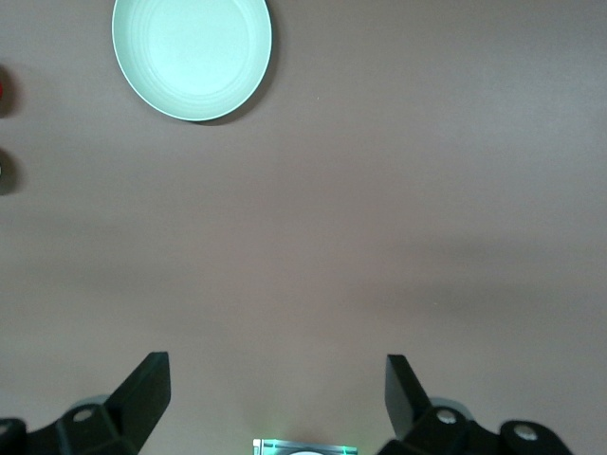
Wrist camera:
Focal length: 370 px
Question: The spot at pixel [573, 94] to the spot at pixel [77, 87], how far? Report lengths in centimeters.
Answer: Approx. 73.5 cm.

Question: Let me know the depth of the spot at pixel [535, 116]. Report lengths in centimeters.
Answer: Approx. 53.1 cm.

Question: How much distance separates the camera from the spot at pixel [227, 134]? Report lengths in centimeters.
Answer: Approx. 56.0 cm.

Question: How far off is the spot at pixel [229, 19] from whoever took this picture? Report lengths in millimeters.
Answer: Approx. 523 mm.

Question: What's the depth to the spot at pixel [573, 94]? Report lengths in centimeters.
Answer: Approx. 52.2 cm.

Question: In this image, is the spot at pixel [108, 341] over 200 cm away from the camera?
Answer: Nope.

